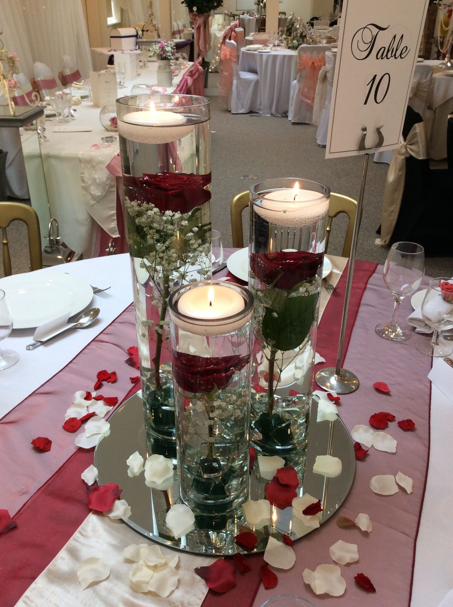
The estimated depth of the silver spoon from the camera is 4.8 feet.
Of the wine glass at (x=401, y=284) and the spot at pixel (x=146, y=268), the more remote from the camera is the wine glass at (x=401, y=284).
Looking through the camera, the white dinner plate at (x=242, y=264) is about 5.3 feet away.
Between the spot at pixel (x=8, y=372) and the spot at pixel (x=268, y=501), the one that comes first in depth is the spot at pixel (x=268, y=501).
